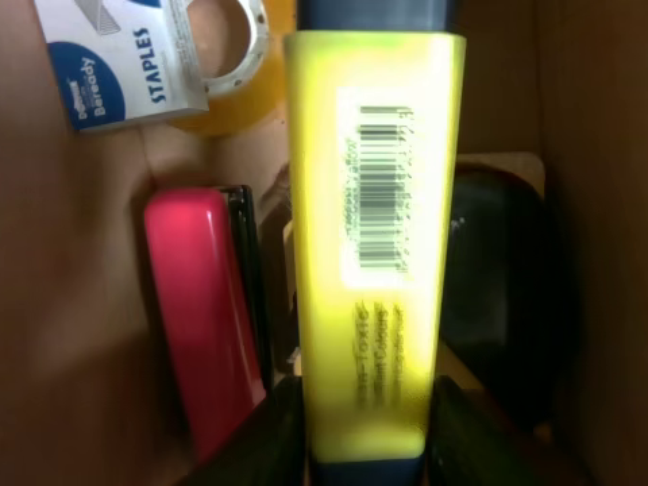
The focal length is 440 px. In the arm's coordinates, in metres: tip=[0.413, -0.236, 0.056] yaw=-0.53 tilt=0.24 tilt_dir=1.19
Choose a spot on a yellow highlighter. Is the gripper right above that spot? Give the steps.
Yellow highlighter: at (374, 53)
Spot straight below the gripper: (359, 398)
Error right in the picture ≈ 0.002 m
Error up in the picture ≈ 0.066 m
Picture right, in the arm's axes = (cos(yaw), sin(yaw)) = (cos(-0.53), sin(-0.53)) = (0.863, -0.506)
Picture up, in the arm's axes = (-sin(yaw), cos(yaw)) = (0.506, 0.863)
Move = error right × picture right + error up × picture up = 0.002 × (0.863, -0.506) + 0.066 × (0.506, 0.863) = (0.035, 0.056) m
New position = tip + move = (0.413, -0.236) + (0.035, 0.056) = (0.448, -0.180) m
Length of the move = √(0.035² + 0.056²) = 0.066 m
Lined up (within 0.02 m)? 0.066 ≥ 0.02, so no
